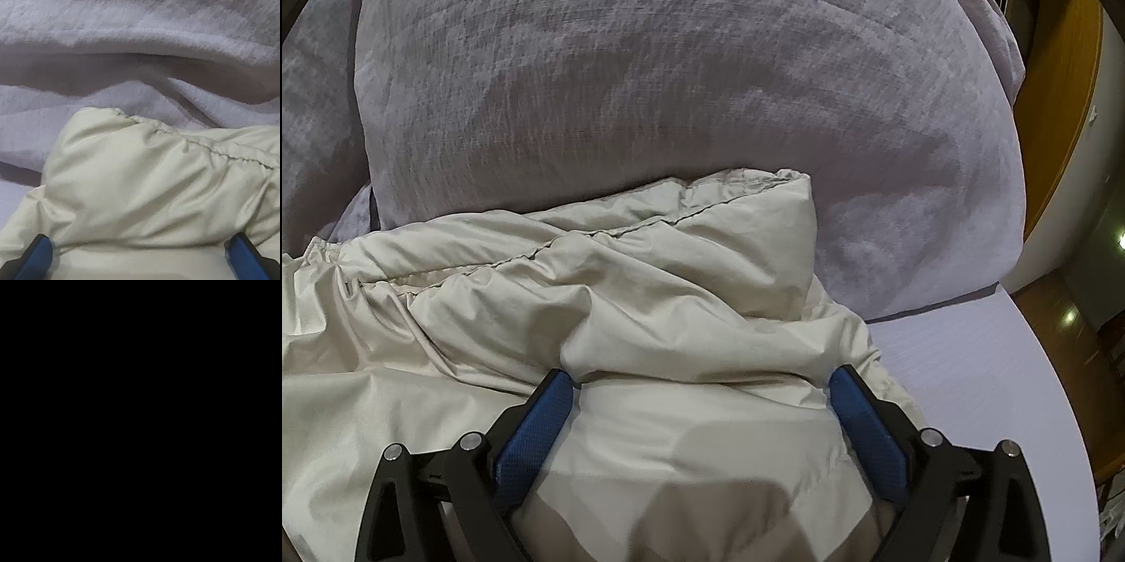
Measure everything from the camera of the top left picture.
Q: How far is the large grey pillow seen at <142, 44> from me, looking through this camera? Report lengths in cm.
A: 14.9 centimetres
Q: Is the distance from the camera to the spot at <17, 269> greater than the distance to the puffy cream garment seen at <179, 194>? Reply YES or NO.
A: NO
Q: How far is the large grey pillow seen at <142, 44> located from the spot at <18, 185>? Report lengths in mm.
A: 195 millimetres
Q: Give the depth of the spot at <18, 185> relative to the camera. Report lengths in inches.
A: 9.0 inches
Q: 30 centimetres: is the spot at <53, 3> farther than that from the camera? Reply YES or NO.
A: NO
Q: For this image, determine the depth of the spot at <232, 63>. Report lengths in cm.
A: 14.3 centimetres
